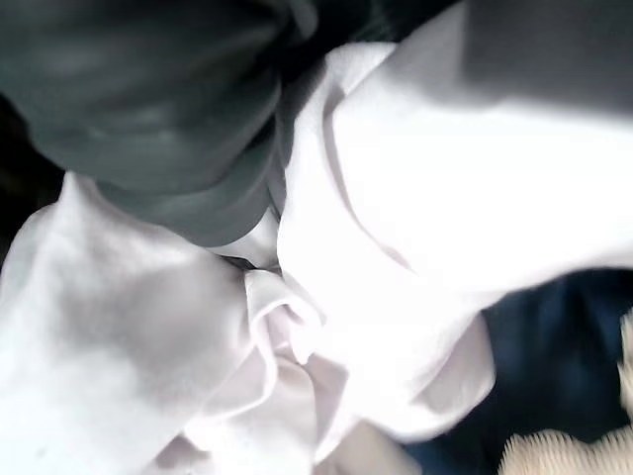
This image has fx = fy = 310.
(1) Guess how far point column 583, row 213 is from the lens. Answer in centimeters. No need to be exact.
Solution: I'd estimate 7 centimeters.
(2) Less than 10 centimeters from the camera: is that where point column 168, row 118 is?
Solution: yes
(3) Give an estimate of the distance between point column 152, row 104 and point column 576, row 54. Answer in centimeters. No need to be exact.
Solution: Straight line: 9 centimeters.
